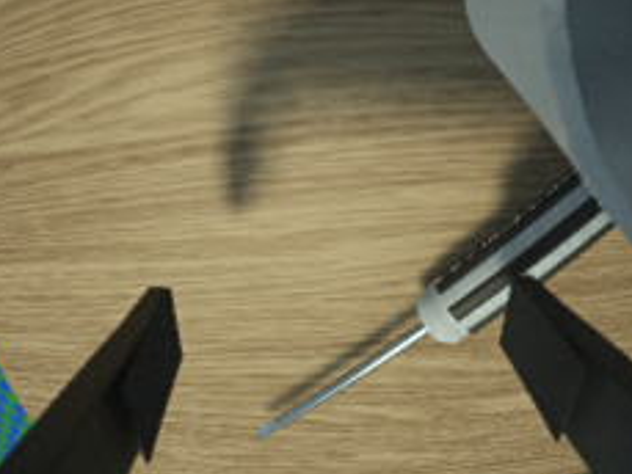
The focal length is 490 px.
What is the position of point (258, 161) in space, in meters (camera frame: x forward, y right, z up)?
(0.144, -0.017, 0.023)

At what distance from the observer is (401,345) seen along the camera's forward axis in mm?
156

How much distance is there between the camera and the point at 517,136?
0.14 metres

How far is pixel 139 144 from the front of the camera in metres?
0.14

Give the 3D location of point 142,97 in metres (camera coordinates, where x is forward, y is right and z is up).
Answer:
(0.137, -0.052, 0.042)

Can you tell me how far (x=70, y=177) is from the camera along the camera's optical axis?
150 millimetres

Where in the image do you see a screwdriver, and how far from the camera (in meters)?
(487, 279), 0.136 meters

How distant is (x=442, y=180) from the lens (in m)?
0.14

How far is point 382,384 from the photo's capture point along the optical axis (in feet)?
0.60

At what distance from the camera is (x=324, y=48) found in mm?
128

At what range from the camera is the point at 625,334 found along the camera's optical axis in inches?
6.49
